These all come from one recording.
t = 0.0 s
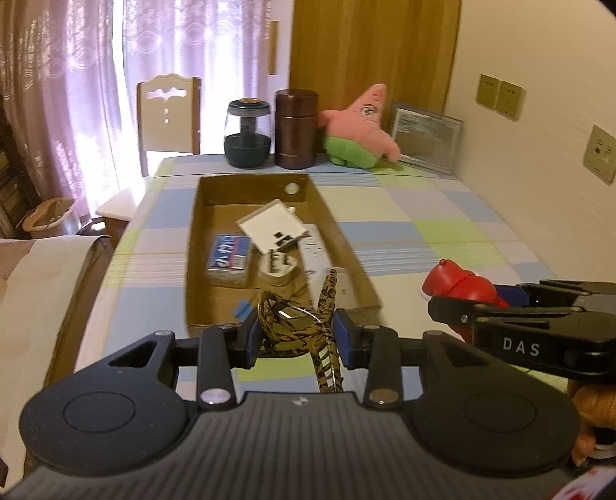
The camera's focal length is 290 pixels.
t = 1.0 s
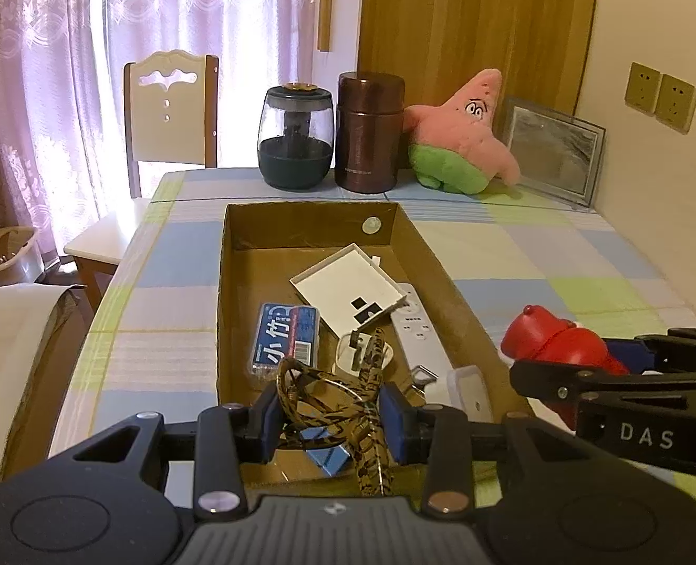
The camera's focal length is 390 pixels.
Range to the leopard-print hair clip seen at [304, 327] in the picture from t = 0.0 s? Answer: 14.6cm
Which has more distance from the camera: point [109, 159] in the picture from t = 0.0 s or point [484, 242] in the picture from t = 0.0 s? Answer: Point [109, 159] in the picture from t = 0.0 s
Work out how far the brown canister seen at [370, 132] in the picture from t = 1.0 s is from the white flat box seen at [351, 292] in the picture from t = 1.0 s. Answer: 31.2cm
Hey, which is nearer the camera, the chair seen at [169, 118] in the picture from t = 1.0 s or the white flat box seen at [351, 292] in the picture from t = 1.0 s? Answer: The white flat box
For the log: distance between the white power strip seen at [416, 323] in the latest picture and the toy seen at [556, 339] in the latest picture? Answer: 20.8cm
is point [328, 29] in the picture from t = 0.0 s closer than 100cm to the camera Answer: Yes
